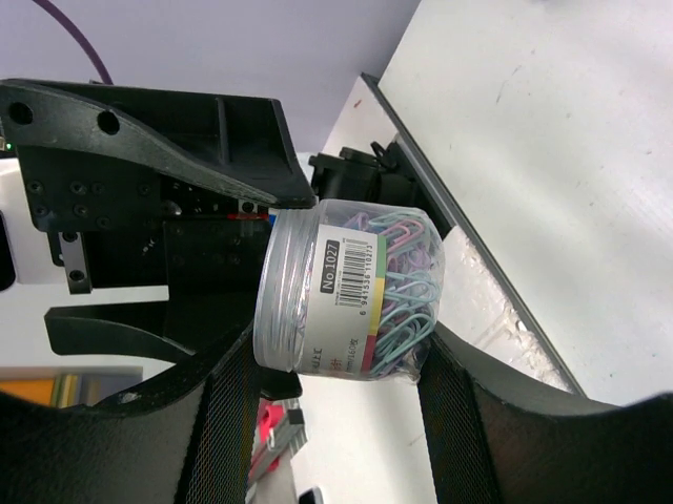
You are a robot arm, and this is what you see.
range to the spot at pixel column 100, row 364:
174.3 cm
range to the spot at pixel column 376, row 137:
65.8 cm
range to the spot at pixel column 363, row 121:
70.1 cm
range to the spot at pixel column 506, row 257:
42.7 cm
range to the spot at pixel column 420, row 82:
59.2 cm
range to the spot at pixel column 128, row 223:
17.8 cm
